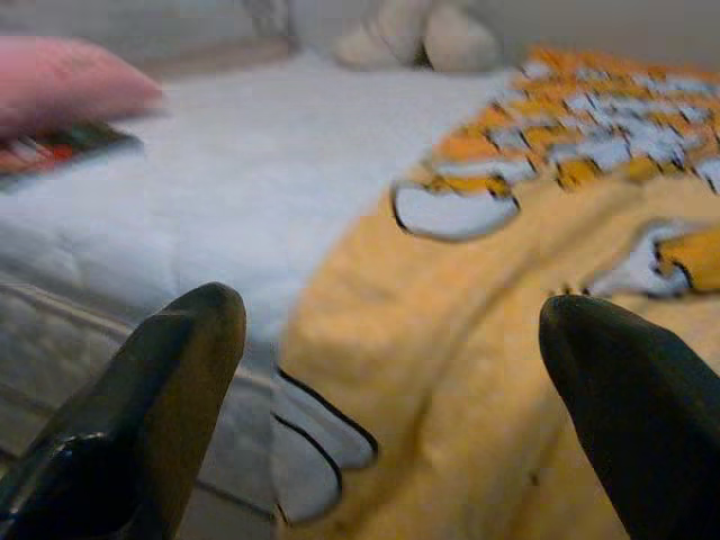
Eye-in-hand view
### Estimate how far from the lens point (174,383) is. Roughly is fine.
I'd estimate 7 centimetres.

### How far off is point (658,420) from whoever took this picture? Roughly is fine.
The depth is 7 centimetres.

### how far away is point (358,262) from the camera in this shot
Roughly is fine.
Close to 42 centimetres.

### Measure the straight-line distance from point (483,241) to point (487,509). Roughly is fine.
23 centimetres

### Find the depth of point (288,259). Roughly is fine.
Roughly 44 centimetres from the viewpoint.

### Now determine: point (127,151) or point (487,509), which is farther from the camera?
That would be point (127,151).

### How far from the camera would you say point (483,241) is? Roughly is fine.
I'd estimate 43 centimetres.

